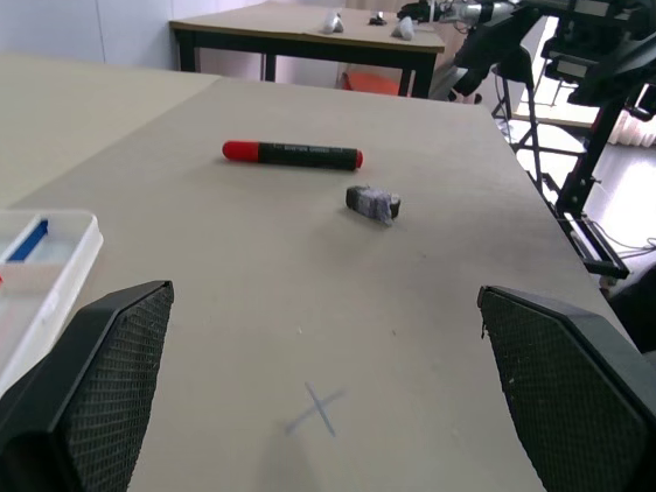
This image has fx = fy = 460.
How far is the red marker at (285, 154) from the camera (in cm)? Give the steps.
Actual span ≈ 12.9 cm
Endpoints: (222, 149), (362, 160)
Span in the image = √((362 − 222)² + (160 − 149)²) = 140 px
Depth = focal length × actual span / span in the image = 460 × 12.9 / 140 = 42.4 cm
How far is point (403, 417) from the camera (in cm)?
18.2
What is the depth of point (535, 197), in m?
0.398
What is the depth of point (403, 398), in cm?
19.1
